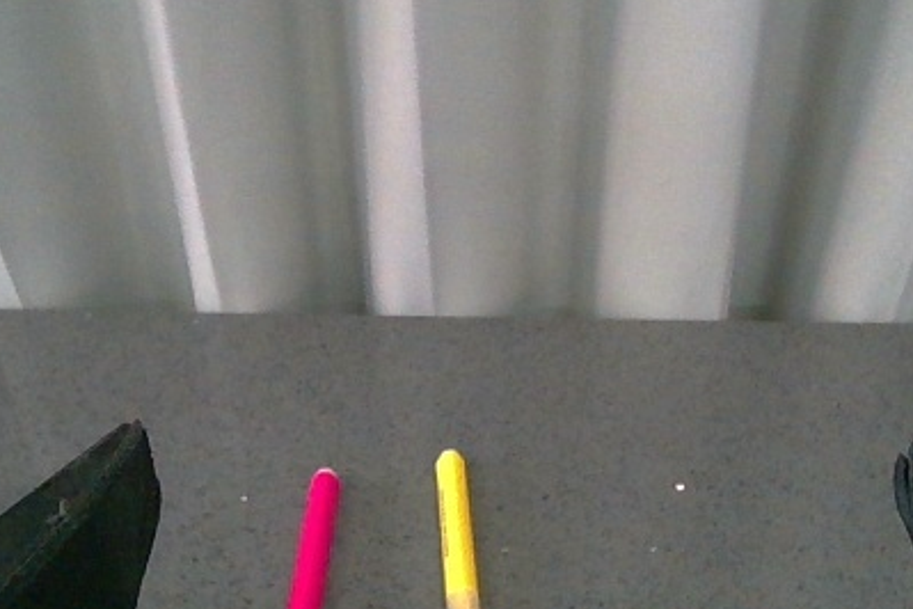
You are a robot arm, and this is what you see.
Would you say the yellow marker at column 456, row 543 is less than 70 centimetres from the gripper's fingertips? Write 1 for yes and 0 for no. 1
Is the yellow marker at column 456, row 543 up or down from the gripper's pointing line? down
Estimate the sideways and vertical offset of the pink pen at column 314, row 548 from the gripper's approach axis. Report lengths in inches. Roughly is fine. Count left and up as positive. (3, -11)
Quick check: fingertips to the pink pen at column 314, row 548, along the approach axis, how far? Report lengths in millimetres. 239
